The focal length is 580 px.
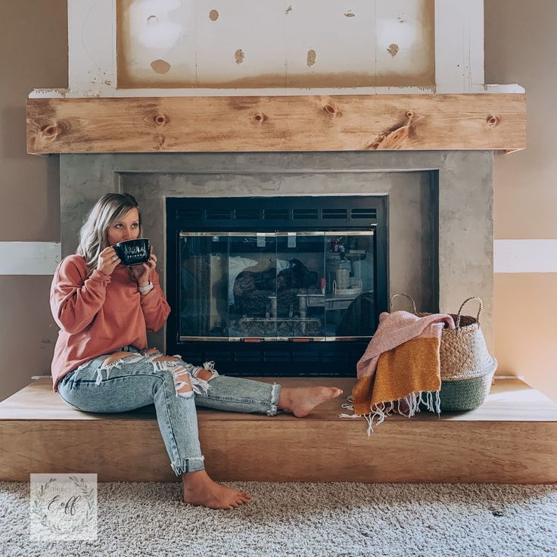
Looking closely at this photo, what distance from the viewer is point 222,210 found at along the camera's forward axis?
246 cm

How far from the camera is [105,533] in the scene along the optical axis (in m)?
1.58

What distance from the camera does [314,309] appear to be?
2.49 m

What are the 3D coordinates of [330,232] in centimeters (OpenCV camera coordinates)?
(22, -19, 245)

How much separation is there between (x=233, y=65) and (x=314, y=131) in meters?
0.44

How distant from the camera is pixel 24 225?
2.45 metres

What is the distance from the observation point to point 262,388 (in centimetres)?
196

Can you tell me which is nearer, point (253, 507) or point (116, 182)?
point (253, 507)

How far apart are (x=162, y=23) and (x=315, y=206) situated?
976 millimetres

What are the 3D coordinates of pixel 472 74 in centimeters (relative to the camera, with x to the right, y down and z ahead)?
(79, -83, 234)

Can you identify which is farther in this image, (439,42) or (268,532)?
(439,42)

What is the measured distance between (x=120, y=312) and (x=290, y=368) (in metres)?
0.83

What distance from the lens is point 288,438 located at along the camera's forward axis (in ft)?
6.23

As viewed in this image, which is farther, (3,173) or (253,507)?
(3,173)

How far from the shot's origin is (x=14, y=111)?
2418 mm

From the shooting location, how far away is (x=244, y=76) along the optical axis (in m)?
2.35

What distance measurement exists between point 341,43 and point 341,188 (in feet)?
1.90

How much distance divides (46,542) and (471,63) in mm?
2260

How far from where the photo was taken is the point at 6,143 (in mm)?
2428

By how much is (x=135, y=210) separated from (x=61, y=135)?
518 mm

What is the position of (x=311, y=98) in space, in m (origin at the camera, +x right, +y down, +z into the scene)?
(0.13, -0.70, 2.25)
